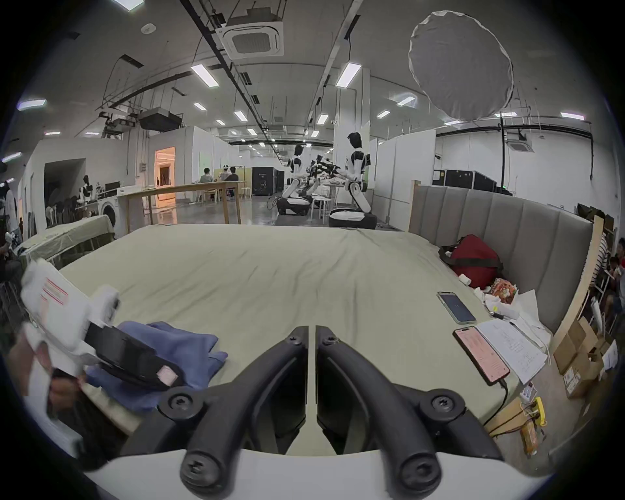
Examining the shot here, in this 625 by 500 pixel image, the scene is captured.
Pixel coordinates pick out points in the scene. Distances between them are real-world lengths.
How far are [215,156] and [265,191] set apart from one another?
2714 mm

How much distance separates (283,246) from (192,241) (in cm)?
47.0

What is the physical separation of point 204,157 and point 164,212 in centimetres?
295.1

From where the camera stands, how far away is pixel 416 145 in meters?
2.363

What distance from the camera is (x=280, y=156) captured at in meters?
7.142

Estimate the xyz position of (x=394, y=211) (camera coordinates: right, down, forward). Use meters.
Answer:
(1.516, -0.720, 3.173)

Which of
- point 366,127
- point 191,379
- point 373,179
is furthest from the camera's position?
point 373,179

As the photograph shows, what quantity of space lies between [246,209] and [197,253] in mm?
4528

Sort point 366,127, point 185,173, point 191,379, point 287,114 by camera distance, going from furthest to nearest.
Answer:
point 287,114 → point 185,173 → point 366,127 → point 191,379

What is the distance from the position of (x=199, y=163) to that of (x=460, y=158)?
1017.7 cm

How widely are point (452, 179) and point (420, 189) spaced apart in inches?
139.53

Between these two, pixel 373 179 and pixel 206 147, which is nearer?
pixel 373 179

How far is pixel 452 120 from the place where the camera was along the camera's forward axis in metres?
5.301

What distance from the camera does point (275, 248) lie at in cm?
75.6

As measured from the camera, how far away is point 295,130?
721.2 centimetres

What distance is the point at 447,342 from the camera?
290mm

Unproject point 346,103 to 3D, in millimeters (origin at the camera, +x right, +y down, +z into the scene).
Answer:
(1110, -4816, 4758)

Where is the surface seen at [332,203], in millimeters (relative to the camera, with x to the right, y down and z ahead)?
(387, -908, 3514)

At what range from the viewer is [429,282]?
53.0 cm

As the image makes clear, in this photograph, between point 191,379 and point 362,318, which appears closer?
point 191,379

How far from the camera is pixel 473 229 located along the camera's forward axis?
0.620 m

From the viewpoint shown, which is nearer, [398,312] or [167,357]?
[167,357]

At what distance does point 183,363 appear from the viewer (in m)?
0.207
